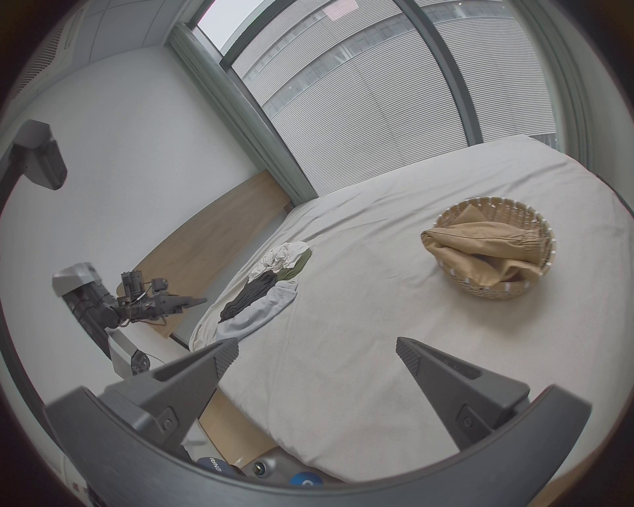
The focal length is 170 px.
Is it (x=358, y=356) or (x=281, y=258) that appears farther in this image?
(x=281, y=258)

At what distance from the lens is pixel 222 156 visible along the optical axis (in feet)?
4.023

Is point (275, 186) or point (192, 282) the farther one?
point (275, 186)

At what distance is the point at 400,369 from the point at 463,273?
0.202 meters

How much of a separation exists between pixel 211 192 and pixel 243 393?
1286 millimetres

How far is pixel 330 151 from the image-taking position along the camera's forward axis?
128.1 centimetres

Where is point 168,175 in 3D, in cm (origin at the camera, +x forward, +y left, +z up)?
(89.3, 103.0, 55.0)

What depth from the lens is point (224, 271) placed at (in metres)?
1.069

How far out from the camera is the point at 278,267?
30.97 inches

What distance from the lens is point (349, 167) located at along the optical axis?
4.292 feet

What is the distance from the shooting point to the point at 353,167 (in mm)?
1293

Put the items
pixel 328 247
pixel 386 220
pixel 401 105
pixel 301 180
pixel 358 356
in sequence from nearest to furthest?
pixel 358 356
pixel 386 220
pixel 328 247
pixel 401 105
pixel 301 180

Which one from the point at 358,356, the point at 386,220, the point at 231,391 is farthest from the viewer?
the point at 386,220

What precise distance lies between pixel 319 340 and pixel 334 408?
0.560 feet

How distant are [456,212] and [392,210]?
12.49 inches

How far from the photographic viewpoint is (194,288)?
891 millimetres

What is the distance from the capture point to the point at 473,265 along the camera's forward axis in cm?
21.8

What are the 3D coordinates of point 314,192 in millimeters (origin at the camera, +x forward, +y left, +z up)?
(1533, 14, 568)

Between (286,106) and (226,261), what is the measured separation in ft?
4.386

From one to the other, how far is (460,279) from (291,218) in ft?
4.270

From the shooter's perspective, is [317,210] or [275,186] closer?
[317,210]

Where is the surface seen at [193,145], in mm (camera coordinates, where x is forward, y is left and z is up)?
(1031, 971, 859)

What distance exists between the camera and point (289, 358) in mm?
407
